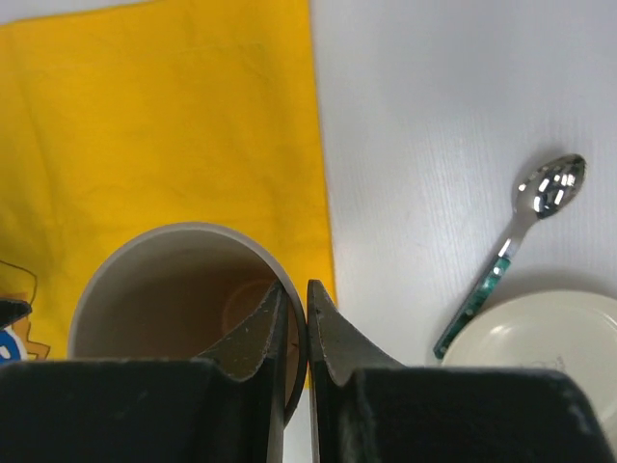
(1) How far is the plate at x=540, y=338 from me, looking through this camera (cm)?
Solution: Maybe 35.1cm.
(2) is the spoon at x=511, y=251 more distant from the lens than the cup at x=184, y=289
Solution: Yes.
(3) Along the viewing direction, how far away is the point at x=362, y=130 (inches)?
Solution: The camera is 12.7in from the point at x=362, y=130.
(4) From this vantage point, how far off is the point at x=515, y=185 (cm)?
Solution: Its depth is about 32.0cm.
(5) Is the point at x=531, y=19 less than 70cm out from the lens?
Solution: Yes.
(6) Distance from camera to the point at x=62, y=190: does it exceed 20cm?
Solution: Yes.
